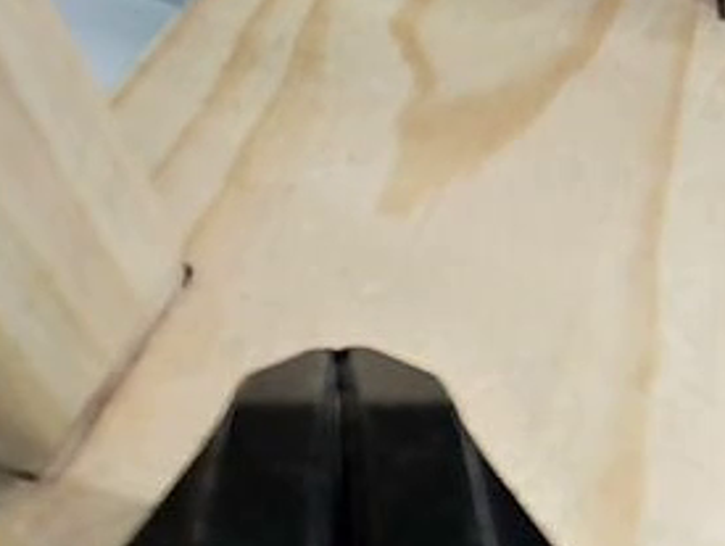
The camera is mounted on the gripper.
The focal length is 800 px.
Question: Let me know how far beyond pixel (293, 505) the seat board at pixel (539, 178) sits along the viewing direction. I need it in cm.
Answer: ~7.2cm

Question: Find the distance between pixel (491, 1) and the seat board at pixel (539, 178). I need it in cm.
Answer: ~5.7cm

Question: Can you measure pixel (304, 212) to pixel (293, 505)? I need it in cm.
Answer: ~6.8cm

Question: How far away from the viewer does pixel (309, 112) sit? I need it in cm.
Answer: ~14.4cm

